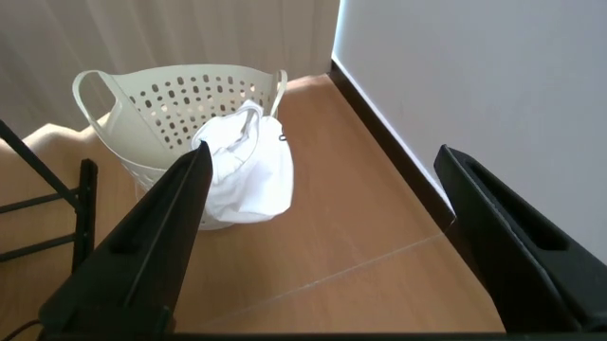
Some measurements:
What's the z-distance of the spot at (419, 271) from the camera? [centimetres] roughly 83.0 centimetres
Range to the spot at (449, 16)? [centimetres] roughly 70.1 centimetres
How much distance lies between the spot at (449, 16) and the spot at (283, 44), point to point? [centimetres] roughly 61.6 centimetres
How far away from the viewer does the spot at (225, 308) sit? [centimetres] roughly 75.0 centimetres
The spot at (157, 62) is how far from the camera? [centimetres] roughly 102.7 centimetres
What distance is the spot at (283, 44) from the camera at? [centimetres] roughly 114.5 centimetres
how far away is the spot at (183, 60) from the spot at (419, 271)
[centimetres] roughly 99.4 centimetres
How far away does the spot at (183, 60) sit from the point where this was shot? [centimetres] roughly 103.7 centimetres
